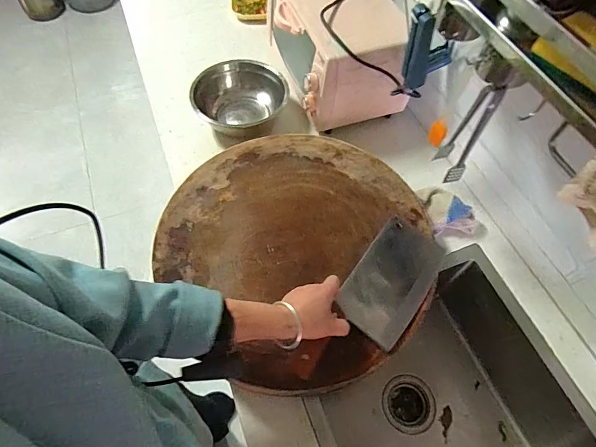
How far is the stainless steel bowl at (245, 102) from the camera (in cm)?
87.0
